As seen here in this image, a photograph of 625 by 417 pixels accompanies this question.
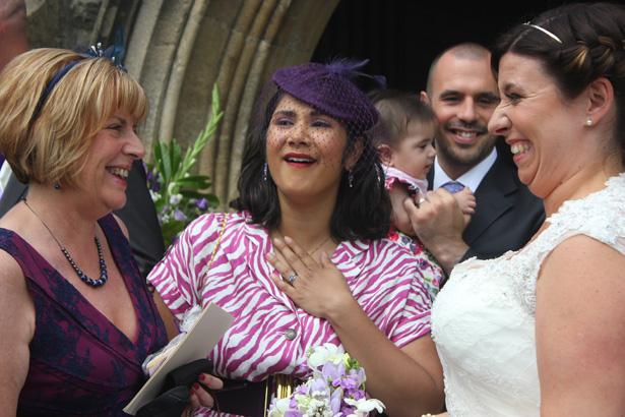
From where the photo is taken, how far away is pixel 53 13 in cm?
402

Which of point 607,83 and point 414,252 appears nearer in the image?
point 607,83

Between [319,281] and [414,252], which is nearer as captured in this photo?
[319,281]

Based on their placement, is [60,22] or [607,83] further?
[60,22]

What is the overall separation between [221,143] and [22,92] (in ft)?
9.51

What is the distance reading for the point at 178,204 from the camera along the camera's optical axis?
3.57m

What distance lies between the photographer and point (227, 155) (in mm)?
4730

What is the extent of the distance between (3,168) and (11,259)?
1.05m

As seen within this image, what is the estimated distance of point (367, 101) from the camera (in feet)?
7.99

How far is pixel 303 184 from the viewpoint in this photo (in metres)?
2.32

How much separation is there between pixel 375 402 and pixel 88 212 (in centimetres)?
99

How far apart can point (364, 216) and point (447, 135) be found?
81 centimetres

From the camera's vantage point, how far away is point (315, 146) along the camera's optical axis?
233 cm

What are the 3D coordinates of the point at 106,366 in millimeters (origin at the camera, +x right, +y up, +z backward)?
(-549, -421, -1760)

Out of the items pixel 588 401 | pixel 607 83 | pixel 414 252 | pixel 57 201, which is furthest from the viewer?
pixel 414 252

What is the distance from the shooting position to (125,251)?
2.20 m

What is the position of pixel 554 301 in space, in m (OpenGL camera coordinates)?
(0.51, -0.20, -1.39)

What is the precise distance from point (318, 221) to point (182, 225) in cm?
112

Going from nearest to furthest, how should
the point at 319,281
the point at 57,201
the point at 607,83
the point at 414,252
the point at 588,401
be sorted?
the point at 588,401
the point at 607,83
the point at 57,201
the point at 319,281
the point at 414,252

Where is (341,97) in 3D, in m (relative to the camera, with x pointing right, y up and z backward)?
(0.11, 0.40, -2.37)

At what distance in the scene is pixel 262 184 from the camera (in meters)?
2.52

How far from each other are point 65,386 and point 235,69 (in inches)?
128

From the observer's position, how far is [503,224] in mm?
2725
